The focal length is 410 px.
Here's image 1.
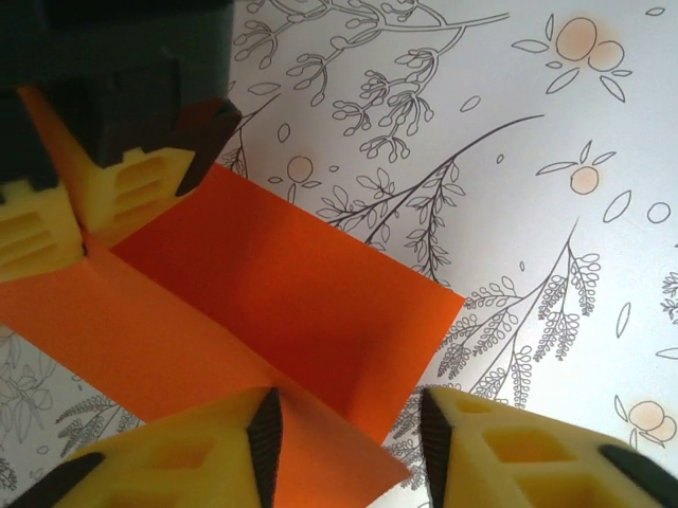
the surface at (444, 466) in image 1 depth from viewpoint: 78 mm.
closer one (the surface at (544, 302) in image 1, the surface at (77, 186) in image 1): The surface at (77, 186) in image 1.
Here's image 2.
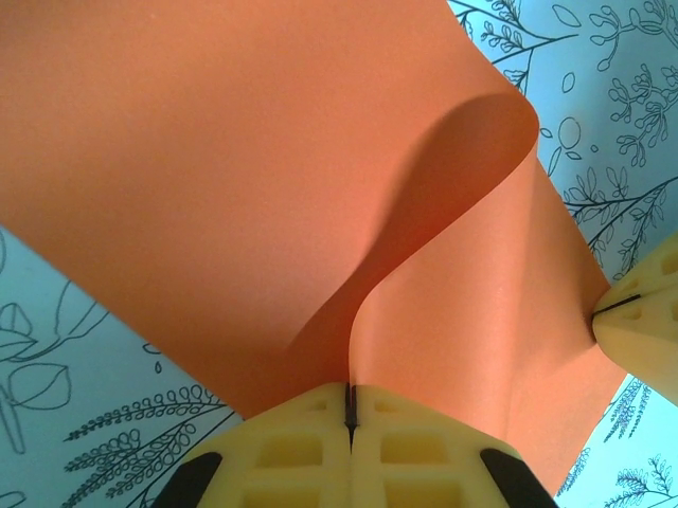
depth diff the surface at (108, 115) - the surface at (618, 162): -57 mm.
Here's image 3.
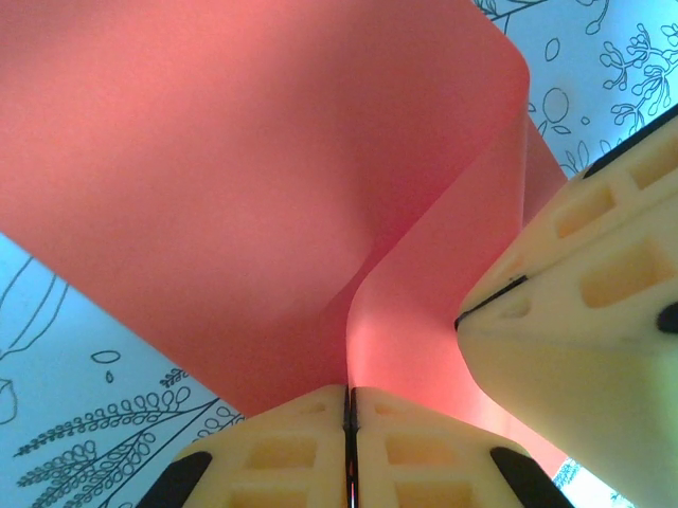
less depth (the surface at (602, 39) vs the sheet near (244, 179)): The sheet near (244, 179).
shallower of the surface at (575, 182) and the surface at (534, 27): The surface at (575, 182).
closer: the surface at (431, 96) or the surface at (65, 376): The surface at (65, 376).
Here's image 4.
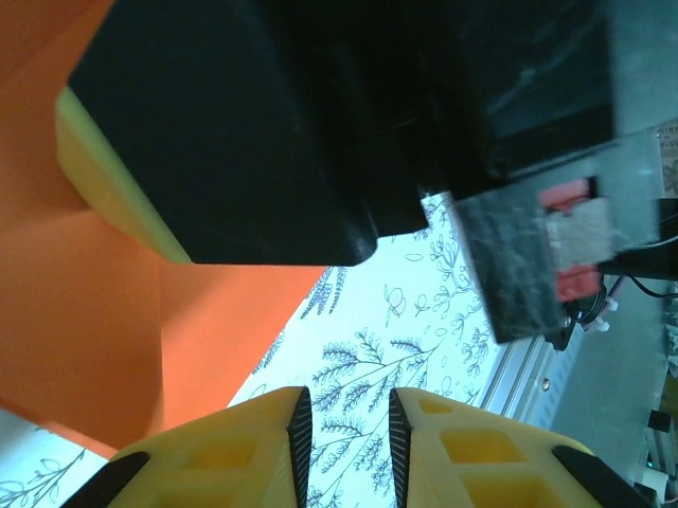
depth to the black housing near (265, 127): 63 mm.
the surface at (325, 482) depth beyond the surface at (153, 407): 50 mm.
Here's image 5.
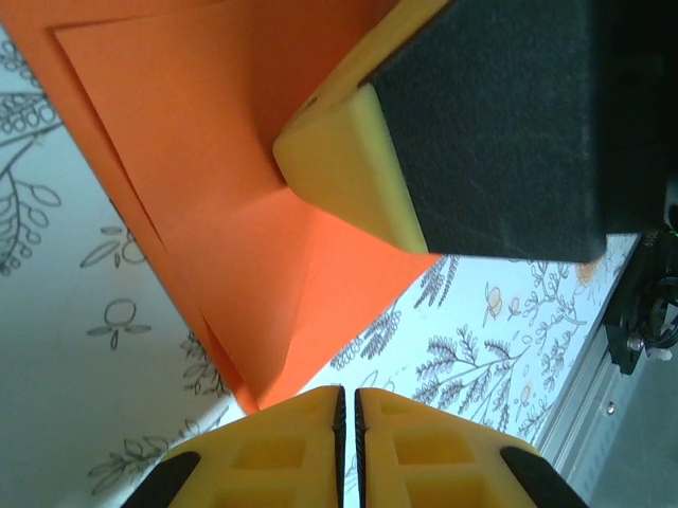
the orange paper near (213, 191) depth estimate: 93 mm.
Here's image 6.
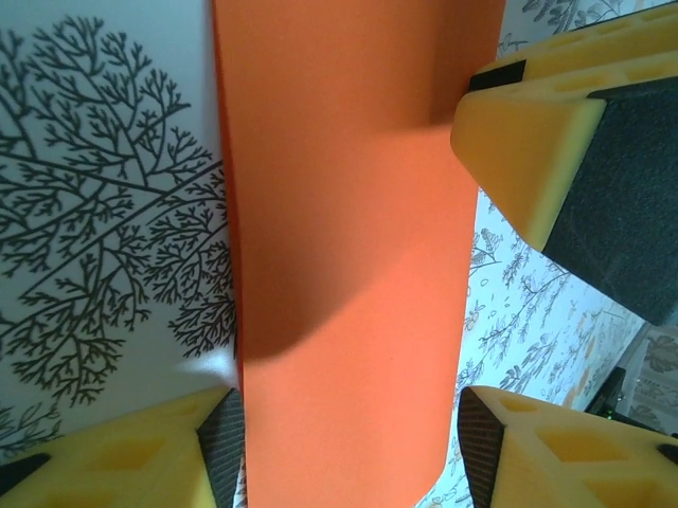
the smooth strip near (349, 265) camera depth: 110 mm.
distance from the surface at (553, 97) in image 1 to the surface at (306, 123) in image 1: 78 mm.
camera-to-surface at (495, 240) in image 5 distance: 78 mm.
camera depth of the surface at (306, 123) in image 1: 140 mm.
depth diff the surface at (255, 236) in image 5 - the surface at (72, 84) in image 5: 27 mm.
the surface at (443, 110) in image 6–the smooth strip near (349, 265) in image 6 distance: 54 mm.
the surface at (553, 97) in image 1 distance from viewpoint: 125 mm.
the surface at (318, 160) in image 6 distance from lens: 93 mm.
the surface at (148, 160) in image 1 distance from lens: 68 mm.
